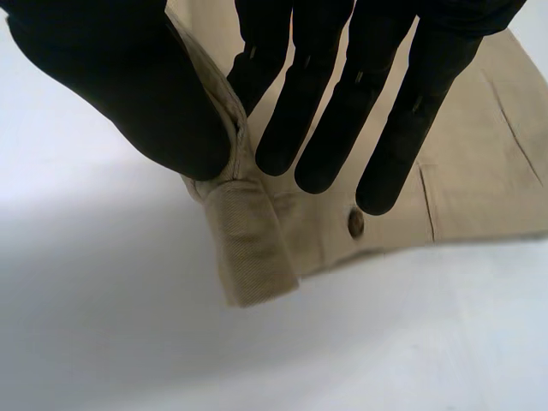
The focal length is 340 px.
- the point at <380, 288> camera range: 252 mm.
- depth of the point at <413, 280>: 259 mm.
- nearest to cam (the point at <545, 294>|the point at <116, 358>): The point at <116, 358>.
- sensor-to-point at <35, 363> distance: 202 mm.
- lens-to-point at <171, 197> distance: 241 mm.
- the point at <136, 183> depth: 239 mm.
